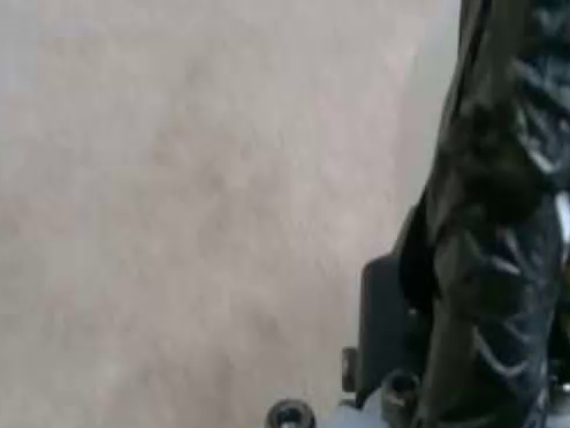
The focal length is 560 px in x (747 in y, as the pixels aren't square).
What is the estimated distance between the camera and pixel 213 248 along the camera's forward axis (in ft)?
2.006

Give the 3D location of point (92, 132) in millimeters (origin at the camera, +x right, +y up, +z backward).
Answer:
(-215, 69, -681)

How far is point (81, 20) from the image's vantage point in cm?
77.4

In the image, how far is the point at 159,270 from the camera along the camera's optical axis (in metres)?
0.595

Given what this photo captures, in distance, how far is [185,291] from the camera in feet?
1.917

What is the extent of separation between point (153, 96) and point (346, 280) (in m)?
0.297

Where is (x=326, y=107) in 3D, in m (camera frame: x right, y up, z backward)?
(0.056, 0.102, -0.731)

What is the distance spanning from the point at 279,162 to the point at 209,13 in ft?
0.730

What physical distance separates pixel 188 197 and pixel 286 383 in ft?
0.656

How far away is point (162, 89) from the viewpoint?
0.725 metres

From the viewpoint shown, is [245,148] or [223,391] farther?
[245,148]

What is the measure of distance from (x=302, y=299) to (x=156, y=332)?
0.475 ft

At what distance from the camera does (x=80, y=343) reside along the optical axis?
1.811ft

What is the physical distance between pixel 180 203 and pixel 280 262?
122 mm

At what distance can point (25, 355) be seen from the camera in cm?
54.3

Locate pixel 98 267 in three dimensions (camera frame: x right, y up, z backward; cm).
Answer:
(-18.3, -4.1, -59.3)

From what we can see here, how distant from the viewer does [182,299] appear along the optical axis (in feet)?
1.902

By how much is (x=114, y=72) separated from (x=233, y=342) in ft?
1.061

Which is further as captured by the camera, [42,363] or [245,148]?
[245,148]

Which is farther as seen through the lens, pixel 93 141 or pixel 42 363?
pixel 93 141

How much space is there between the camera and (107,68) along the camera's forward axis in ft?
2.411
